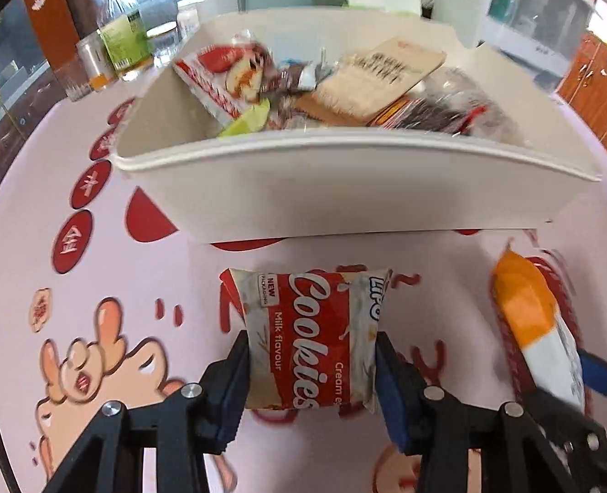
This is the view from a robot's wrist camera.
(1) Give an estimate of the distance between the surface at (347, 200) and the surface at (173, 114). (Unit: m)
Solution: About 0.133 m apart.
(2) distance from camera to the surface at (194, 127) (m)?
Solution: 0.195 m.
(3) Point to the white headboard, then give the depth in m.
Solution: I can't answer that: there isn't a white headboard in the photo.
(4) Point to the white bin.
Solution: (356, 196)
